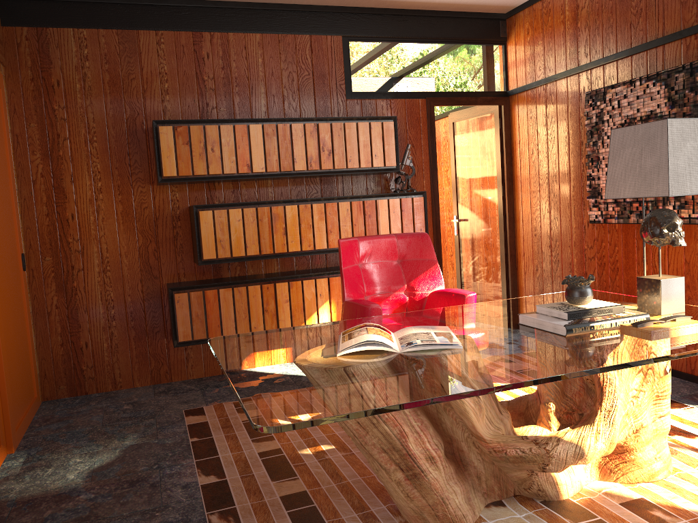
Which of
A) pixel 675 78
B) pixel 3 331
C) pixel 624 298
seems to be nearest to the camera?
pixel 624 298

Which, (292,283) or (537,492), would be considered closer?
(537,492)

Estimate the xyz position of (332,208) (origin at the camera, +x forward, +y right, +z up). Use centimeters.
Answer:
(415, -11, 37)

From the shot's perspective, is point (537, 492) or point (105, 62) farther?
point (105, 62)

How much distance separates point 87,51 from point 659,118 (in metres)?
3.52

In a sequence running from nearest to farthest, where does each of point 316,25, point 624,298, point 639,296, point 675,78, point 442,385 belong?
point 442,385 → point 639,296 → point 624,298 → point 675,78 → point 316,25

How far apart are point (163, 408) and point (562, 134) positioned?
3272 millimetres

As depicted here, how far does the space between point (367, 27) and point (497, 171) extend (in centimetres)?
158

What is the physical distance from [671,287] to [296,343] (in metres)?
1.45

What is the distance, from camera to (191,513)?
7.60 feet

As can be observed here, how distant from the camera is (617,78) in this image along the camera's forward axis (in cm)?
380

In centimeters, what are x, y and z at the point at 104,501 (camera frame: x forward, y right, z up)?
(247, -100, -98)

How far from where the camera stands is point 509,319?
2451mm

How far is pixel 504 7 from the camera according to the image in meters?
4.67

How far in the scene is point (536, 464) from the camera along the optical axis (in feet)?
6.87

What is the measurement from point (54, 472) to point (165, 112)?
2358 mm

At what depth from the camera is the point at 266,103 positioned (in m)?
4.27

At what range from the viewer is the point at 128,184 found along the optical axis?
402 cm

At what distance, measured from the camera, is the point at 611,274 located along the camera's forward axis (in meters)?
4.00

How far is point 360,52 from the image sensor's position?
14.8 ft

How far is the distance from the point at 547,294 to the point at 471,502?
1215 millimetres

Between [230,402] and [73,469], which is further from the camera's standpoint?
[230,402]

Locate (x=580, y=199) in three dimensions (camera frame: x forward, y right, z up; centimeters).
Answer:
(422, 162, 44)
